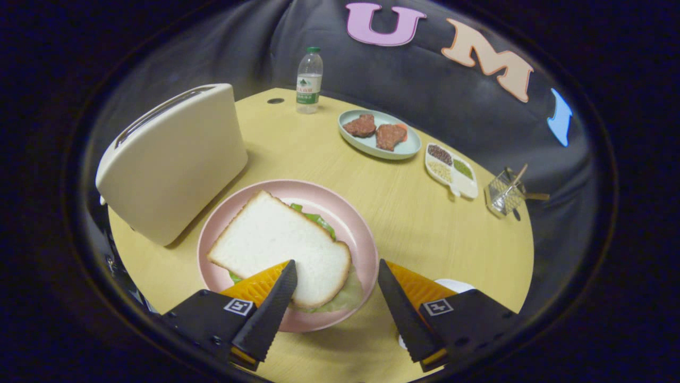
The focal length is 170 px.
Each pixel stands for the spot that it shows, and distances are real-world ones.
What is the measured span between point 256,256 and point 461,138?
0.738m

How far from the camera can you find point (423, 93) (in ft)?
1.552

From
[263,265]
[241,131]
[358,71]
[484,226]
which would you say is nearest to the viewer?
[263,265]

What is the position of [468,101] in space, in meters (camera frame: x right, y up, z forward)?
(0.432, 0.389, 0.396)

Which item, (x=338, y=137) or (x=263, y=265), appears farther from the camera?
(x=338, y=137)

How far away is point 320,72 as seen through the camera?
1.056ft

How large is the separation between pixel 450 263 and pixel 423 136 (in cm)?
45.8

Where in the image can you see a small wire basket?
(504, 191)

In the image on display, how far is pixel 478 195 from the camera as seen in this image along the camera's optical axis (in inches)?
14.31

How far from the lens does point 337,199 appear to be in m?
0.221

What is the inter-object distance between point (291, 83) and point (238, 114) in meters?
0.394

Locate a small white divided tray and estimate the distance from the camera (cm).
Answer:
(467, 186), 34.7 cm

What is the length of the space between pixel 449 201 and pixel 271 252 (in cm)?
33.6

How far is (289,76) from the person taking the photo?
581mm

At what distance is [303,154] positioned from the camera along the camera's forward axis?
317mm

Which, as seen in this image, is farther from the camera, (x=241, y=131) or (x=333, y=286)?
(x=241, y=131)

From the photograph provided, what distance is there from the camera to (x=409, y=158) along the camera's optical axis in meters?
0.384

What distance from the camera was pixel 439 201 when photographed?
1.024ft

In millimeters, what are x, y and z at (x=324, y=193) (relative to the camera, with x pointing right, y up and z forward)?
(-27, 8, 225)
